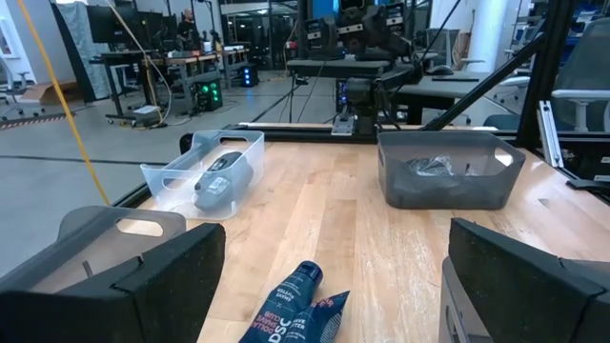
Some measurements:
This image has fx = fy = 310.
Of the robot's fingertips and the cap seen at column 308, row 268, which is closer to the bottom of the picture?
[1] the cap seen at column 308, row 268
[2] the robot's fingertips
[1] the cap seen at column 308, row 268
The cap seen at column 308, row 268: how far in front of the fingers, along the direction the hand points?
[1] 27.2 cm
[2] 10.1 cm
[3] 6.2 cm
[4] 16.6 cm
[4] 16.6 cm
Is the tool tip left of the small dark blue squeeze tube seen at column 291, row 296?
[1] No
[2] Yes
[1] No
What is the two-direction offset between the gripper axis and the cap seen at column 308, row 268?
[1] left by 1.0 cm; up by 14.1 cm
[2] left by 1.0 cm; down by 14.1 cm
[2] left by 1.0 cm; down by 14.1 cm
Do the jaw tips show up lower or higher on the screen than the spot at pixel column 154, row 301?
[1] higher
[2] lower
[1] higher
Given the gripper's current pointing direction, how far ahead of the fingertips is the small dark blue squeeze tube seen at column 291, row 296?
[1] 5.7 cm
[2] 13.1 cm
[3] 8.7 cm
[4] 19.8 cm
[2] 13.1 cm
